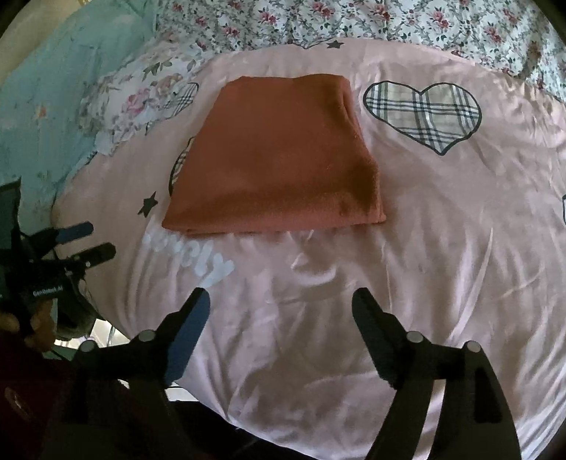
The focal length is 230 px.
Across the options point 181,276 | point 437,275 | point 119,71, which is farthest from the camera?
point 119,71

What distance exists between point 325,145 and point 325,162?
0.088ft

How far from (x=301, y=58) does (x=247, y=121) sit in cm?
24.8

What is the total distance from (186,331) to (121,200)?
0.35 meters

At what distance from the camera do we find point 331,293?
174mm

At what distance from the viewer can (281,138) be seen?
9.86 inches

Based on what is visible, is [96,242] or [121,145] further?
[121,145]

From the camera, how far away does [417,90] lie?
10.76 inches

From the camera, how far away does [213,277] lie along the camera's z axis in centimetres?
21.4

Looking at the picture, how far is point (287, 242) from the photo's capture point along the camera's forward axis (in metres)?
0.21

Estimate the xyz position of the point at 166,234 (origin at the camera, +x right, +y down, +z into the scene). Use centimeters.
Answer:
(-14.8, 0.5, 26.1)

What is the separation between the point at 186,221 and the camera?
0.23 meters

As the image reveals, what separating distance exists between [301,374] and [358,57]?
1.664ft

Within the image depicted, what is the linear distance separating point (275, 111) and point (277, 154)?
0.304ft

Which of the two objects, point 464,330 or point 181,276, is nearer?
point 464,330

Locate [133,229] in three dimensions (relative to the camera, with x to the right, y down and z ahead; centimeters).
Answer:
(-21.3, -0.2, 27.5)

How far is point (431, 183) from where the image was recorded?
0.626ft

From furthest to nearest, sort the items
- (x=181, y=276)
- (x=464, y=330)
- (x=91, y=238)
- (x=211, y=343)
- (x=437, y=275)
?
(x=91, y=238) → (x=181, y=276) → (x=211, y=343) → (x=437, y=275) → (x=464, y=330)

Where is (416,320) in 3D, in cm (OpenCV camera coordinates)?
(9.8, 6.6, 13.6)

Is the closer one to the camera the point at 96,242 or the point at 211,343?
the point at 211,343

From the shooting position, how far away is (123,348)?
0.06 metres

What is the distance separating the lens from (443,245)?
0.507 ft

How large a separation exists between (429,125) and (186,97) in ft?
1.72
